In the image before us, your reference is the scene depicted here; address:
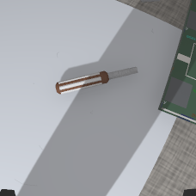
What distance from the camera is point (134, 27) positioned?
0.33 metres

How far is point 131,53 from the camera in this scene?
32.1cm

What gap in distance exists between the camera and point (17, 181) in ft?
0.92

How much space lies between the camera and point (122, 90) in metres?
0.31

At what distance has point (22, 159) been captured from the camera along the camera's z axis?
287 mm
